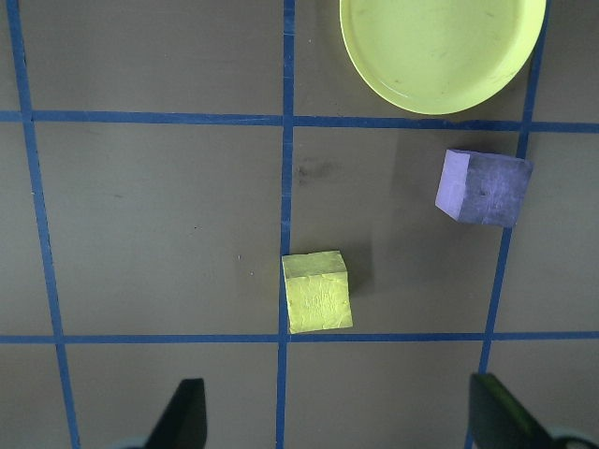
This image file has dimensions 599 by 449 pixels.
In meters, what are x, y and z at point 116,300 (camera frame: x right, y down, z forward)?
(-0.199, 0.082, 0.462)

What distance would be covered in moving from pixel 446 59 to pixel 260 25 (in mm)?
175

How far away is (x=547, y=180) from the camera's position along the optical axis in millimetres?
448

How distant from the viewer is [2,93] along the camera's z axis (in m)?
0.394

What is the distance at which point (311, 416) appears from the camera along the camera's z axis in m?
0.522

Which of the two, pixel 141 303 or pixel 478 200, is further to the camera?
pixel 141 303

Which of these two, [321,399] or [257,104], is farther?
[321,399]

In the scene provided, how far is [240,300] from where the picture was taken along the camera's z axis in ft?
1.542

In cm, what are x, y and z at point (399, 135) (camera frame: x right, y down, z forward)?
(9.4, -8.7, 42.6)

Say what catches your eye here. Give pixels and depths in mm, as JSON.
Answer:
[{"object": "yellow block", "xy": [318, 292], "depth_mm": 406}, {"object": "yellow plate", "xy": [440, 47], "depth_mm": 400}, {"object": "purple block", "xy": [483, 187], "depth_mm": 385}]

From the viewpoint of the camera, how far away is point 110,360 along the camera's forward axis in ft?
1.586

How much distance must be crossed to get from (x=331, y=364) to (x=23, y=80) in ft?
1.393

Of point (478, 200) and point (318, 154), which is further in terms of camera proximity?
point (318, 154)

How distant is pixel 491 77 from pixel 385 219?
0.549ft

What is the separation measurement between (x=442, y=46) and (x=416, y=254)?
0.209 meters

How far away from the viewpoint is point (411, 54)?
40.1 centimetres

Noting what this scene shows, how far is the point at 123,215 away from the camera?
43.4cm

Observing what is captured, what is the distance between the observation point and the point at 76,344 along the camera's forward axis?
1.558ft
